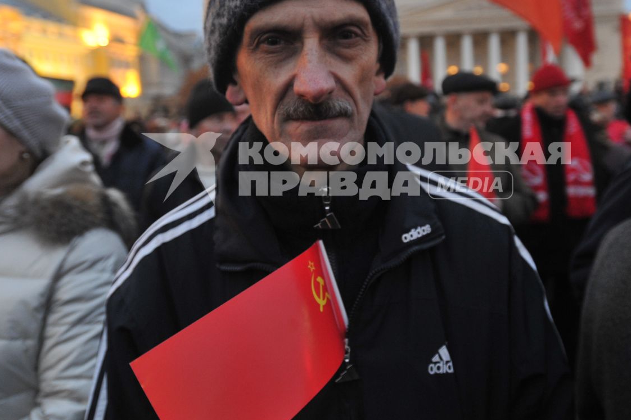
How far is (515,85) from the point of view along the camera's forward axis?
48211mm

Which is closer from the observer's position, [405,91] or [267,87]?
[267,87]

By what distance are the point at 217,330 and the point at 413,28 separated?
48950 mm

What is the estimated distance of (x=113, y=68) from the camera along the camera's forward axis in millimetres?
31359

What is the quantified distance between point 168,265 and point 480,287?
794 millimetres

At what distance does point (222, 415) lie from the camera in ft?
3.55

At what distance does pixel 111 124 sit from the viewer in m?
5.21

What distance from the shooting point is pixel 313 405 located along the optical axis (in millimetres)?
1238

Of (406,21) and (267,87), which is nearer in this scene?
(267,87)

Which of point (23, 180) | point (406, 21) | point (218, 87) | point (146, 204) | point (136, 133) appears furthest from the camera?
point (406, 21)

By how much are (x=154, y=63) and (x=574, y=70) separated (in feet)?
119

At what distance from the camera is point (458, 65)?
49.4m

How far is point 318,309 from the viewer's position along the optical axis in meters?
1.19

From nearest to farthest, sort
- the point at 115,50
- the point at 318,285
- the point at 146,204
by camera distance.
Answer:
the point at 318,285
the point at 146,204
the point at 115,50

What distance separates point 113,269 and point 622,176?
2.44m

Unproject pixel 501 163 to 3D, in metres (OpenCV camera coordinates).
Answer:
(1.37, -0.35, 3.66)

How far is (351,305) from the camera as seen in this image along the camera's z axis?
1.27m

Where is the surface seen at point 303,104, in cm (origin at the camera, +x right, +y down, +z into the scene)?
(-3, -25, 122)

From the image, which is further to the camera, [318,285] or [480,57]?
[480,57]

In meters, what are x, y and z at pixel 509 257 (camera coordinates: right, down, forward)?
(0.52, 0.13, 1.35)

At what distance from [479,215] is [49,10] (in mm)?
45484

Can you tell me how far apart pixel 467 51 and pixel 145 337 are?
50138 mm

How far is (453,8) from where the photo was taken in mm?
44821
